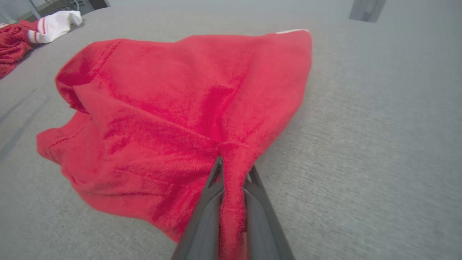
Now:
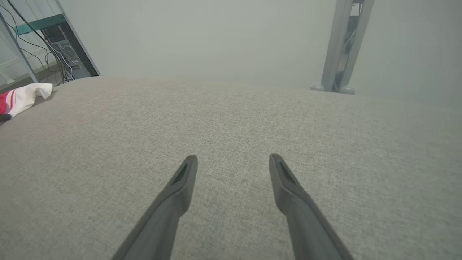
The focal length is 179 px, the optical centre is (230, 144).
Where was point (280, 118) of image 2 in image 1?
[313, 34]
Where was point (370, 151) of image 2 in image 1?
[388, 58]
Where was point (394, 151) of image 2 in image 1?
[408, 59]
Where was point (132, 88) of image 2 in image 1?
[163, 13]
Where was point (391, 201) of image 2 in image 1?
[398, 88]
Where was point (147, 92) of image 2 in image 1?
[181, 15]
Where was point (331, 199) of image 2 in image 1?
[353, 85]
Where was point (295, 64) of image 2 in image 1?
out of view
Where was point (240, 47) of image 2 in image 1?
out of view
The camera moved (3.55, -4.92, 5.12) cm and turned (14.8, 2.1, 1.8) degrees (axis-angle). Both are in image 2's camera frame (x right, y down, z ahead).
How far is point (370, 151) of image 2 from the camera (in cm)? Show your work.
Same point in image 1: (388, 58)
Lens distortion: too large to triangulate
Depth ≈ 14.3 cm
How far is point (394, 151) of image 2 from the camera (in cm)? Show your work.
Same point in image 1: (408, 59)
Lens distortion: too large to triangulate
Depth ≈ 14.1 cm
